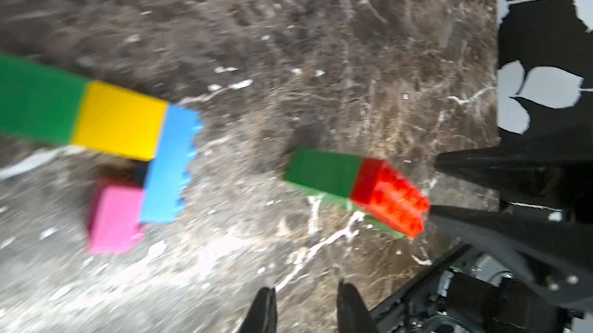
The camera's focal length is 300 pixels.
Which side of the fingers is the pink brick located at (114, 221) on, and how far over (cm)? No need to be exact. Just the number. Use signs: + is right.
-10

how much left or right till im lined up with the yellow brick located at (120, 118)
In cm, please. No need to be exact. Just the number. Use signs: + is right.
-10

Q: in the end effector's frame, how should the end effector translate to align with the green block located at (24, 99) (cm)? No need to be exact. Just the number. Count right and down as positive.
(-13, -4)

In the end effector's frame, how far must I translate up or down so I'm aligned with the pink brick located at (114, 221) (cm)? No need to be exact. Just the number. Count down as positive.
3

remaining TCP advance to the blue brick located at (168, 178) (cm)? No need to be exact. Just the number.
8

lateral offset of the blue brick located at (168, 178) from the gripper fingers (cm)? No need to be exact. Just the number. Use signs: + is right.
-8

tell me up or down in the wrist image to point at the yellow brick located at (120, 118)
up

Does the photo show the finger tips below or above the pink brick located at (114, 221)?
below

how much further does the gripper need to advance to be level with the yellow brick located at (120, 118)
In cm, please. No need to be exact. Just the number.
8

